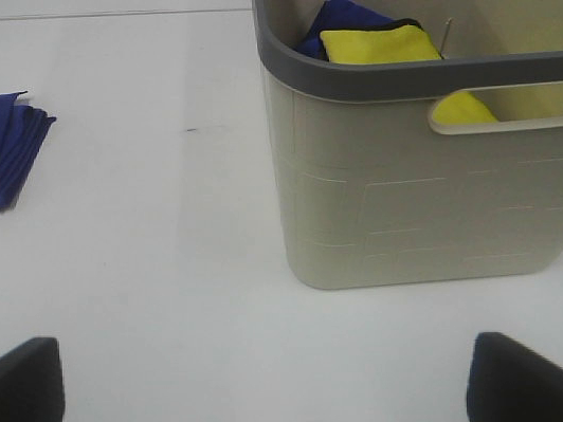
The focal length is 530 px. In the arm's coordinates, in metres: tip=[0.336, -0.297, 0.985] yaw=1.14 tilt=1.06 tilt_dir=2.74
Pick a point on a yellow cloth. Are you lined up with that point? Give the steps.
Yellow cloth: pixel (385, 43)
Where the gripper would land if it went straight down: below the picture
Gap right in the picture ≈ 0.113 m
Gap up in the picture ≈ 0.400 m
Picture right, in the arm's axes = (cos(yaw), sin(yaw)) = (cos(1.14), sin(1.14)) = (0.418, 0.909)
Picture up, in the arm's axes = (-sin(yaw), cos(yaw)) = (-0.909, 0.418)
Move = gap right × picture right + gap up × picture up = 0.113 × (0.418, 0.909) + 0.400 × (-0.909, 0.418) = (-0.316, 0.270) m
New position = tip + move = (0.336, -0.297) + (-0.316, 0.270) = (0.020, -0.027) m
Distance to move = √((-0.316)² + 0.270²) = 0.416 m
Lined up (within 0.02 m)? 0.416 ≥ 0.02, so no
